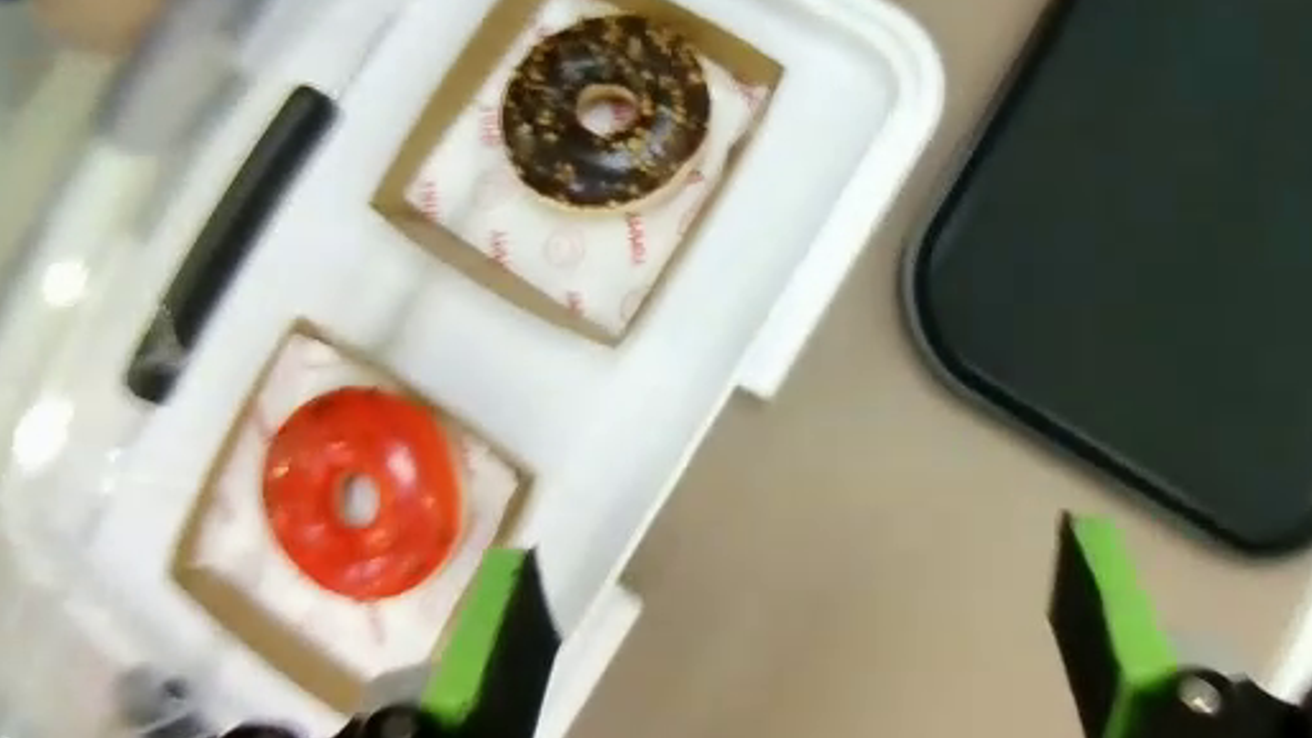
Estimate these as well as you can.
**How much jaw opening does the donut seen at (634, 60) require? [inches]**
3.5in

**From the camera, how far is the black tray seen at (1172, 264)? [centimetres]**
40.9cm

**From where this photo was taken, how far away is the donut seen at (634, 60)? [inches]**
15.2in

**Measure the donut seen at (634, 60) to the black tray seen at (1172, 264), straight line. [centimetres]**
26.9cm

